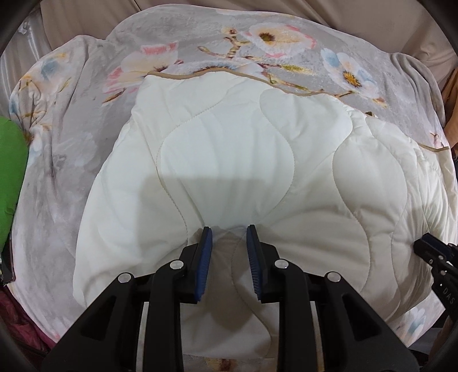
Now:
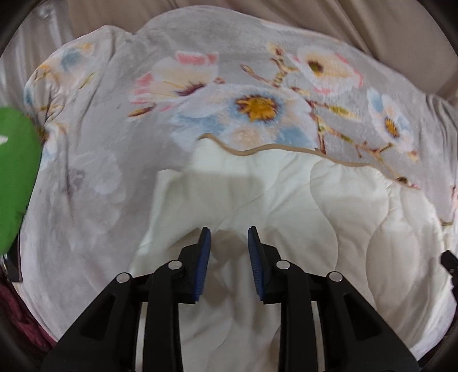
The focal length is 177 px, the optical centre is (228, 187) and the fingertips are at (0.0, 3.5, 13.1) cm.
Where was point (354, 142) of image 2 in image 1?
[309, 90]
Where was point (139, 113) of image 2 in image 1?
[111, 98]
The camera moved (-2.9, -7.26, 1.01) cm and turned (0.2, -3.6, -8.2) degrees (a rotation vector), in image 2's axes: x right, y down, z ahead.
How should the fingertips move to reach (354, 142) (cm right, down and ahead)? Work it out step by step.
Match in image 1: (309, 90)
Lens distortion: too large to triangulate
Depth ~ 23.5 cm
Right of the camera ~ 21.1 cm
Down from the camera ~ -7.4 cm
From the fingertips = (right, down, depth) - fingertips = (21.1, -7.4, 23.5) - (0.0, 3.5, 13.1) = (21.1, -10.9, 10.4) cm
Between the fingers? no
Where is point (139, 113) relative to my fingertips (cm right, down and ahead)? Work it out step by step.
Match in image 1: (111, 98)
Lens distortion: too large to triangulate
Depth ~ 25.9 cm
Right of the camera ~ -15.5 cm
Down from the camera ~ -12.8 cm
From the fingertips = (right, down, depth) - fingertips = (-15.5, -12.8, 25.9) - (0.0, 3.5, 13.1) = (-15.5, -16.3, 12.8) cm
Between the fingers? no
